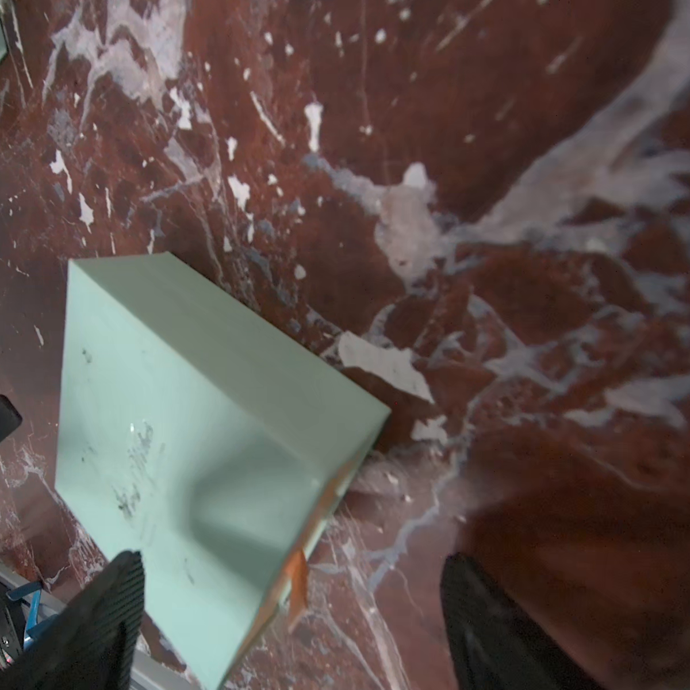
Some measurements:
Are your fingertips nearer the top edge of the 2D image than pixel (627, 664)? Yes.
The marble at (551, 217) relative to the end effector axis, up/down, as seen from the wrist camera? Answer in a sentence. Offset is 3.0 inches up.
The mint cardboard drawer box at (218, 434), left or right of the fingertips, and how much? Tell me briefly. Around 0.7 inches left.
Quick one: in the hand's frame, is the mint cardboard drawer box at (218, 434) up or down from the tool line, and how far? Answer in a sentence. Go 1.2 inches up.
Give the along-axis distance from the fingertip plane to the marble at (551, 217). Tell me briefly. Roughly 0.6 inches ahead of the tips.
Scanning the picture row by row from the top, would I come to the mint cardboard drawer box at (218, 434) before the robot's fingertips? Yes.
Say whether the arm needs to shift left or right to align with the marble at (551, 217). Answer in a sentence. Pretty sure it's right.
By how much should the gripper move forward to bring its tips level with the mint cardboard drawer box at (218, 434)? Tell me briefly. Still 0.3 inches.
